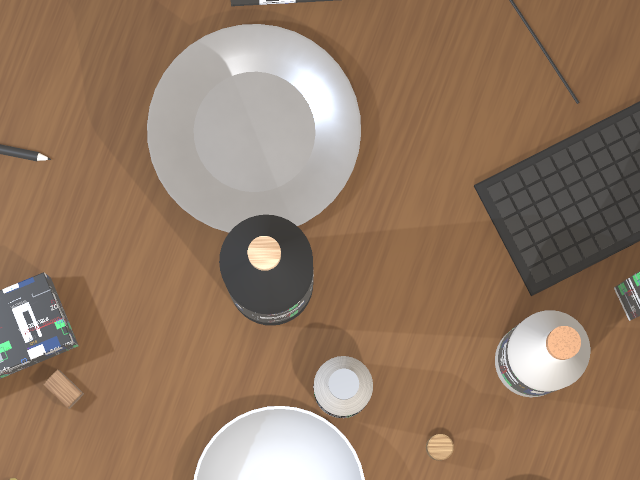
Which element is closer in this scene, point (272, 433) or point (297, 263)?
point (297, 263)

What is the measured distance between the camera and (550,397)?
2.254 m

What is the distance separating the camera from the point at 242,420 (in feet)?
7.239

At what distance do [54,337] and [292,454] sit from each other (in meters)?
0.273

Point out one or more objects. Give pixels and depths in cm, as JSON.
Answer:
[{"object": "bottle", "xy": [343, 387], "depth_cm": 212.0}]

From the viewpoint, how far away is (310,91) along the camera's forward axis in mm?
2282

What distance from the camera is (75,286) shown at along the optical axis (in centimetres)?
226.6

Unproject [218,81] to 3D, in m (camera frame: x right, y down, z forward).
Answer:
(-0.107, -0.167, 2.285)

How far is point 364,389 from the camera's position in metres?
2.147

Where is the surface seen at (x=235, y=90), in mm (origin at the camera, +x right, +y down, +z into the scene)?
(-89, -157, 2285)

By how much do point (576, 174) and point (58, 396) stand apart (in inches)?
22.94

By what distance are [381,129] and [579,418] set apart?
365 millimetres

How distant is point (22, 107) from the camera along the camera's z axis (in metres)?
2.286

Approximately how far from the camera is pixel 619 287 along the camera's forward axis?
2.231 meters

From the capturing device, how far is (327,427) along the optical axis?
2206mm

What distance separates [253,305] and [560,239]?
389mm

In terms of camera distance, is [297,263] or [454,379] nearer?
[297,263]
